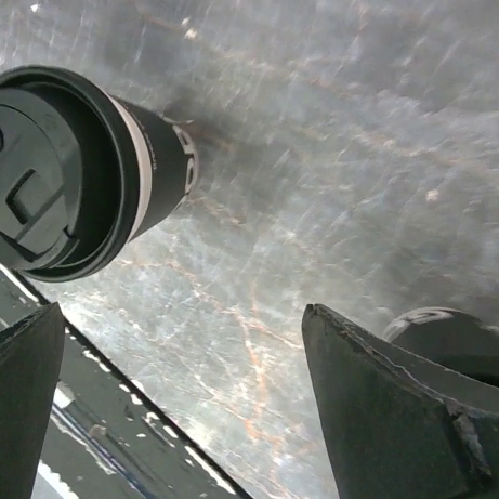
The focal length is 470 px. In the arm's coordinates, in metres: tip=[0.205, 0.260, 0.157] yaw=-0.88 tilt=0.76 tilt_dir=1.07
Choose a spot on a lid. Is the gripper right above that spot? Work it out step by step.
Lid: at (22, 168)
Spot straight below the gripper: (265, 244)
Offset right in the picture ~ -0.073 m
Offset up in the picture ~ 0.046 m
Picture right, in the arm's axes = (cos(yaw), sin(yaw)) = (cos(-0.88), sin(-0.88)) = (0.637, -0.771)
Picture up, in the arm's axes = (-sin(yaw), cos(yaw)) = (0.771, 0.637)
Move = offset right * picture right + offset up * picture up = -0.073 * (0.637, -0.771) + 0.046 * (0.771, 0.637) = (-0.011, 0.086) m
New position = tip + move = (0.205, 0.260) + (-0.011, 0.086) = (0.194, 0.346) m
Length of the move = sqrt((-0.011)**2 + 0.086**2) = 0.087 m
Lined up (within 0.02 m)? 0.087 >= 0.02, so no
